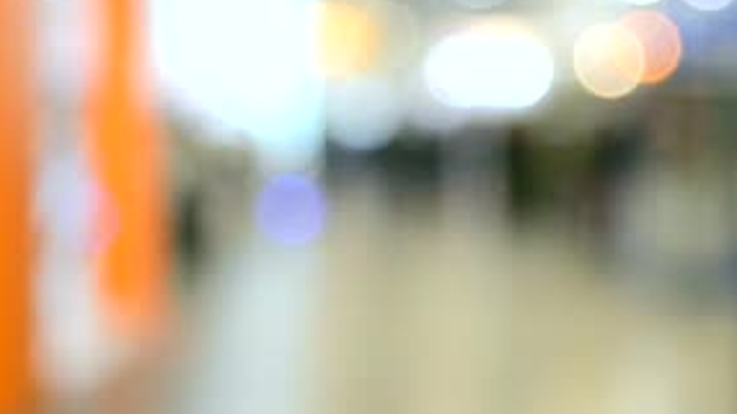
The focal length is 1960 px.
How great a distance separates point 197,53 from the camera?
1460cm

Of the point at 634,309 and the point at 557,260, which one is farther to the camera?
the point at 557,260

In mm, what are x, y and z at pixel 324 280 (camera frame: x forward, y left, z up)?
(15023, 332, -559)

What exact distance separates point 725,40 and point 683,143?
60.6 inches

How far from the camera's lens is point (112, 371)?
30.4ft

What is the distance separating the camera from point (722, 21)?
14.7 metres

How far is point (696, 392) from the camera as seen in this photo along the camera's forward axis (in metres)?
8.32

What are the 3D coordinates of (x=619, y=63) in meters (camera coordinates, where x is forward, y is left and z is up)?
(22.80, -2.93, 1.68)

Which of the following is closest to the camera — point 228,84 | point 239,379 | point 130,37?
point 239,379

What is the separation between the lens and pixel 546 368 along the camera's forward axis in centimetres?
921

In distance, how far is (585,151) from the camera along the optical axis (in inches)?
744

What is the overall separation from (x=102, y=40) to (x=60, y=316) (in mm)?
2699

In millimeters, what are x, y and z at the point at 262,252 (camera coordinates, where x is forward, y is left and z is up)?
(18555, 990, -422)

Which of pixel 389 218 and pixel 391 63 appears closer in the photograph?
pixel 389 218

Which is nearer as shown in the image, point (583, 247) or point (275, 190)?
point (583, 247)

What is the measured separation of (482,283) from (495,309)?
2245 millimetres

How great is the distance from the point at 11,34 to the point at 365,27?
24.2 meters

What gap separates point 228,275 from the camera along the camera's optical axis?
15.4 m

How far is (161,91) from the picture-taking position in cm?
1280

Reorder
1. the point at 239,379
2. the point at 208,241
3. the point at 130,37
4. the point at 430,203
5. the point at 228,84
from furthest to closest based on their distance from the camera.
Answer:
the point at 430,203 > the point at 228,84 > the point at 208,241 > the point at 130,37 > the point at 239,379

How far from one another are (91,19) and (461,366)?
3.04m

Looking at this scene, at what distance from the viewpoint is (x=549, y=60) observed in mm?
28964

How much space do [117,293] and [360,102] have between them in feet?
74.7
